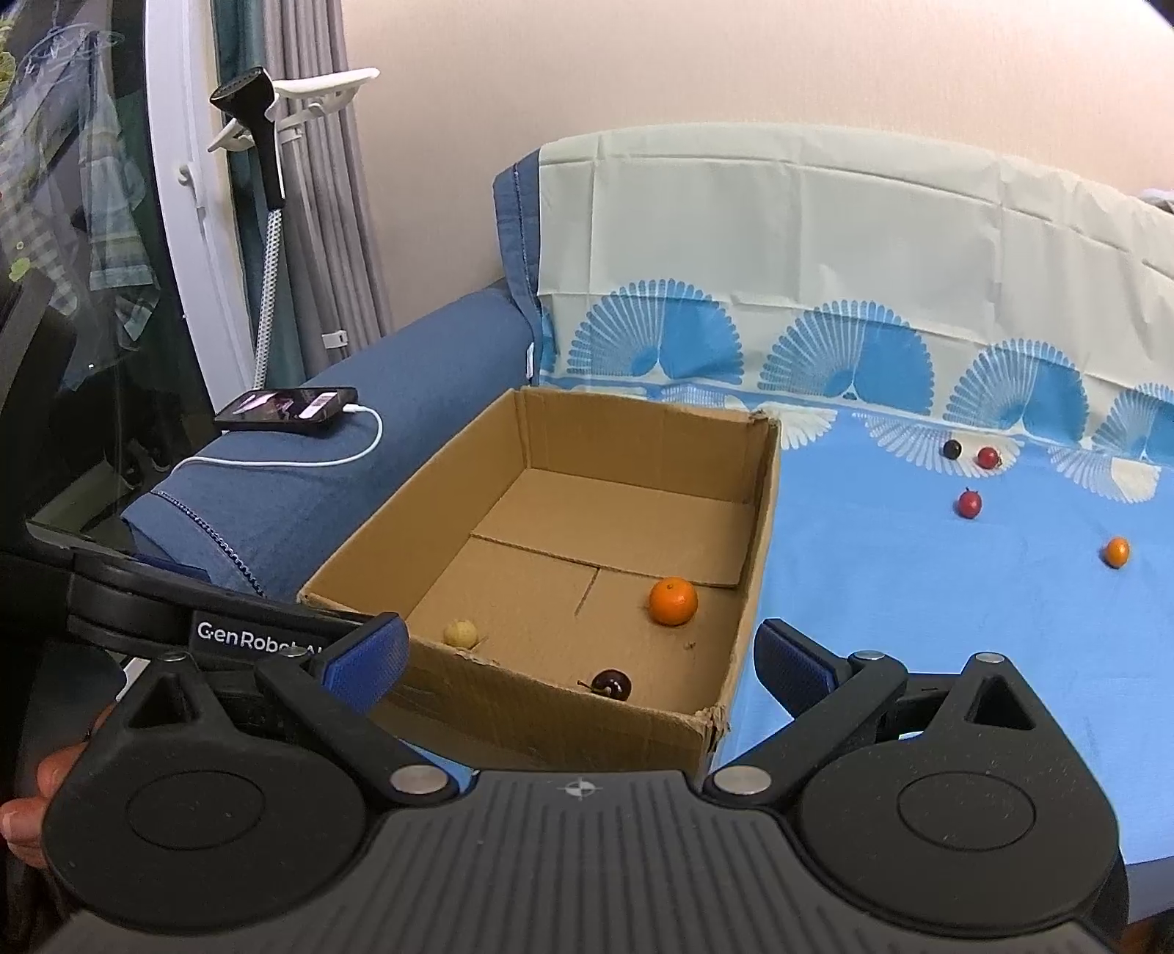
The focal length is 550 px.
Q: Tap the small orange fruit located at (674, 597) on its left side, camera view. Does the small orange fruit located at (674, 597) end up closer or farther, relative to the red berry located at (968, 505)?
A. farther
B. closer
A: B.
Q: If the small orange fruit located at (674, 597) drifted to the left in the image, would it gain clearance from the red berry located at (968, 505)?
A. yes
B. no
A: A.
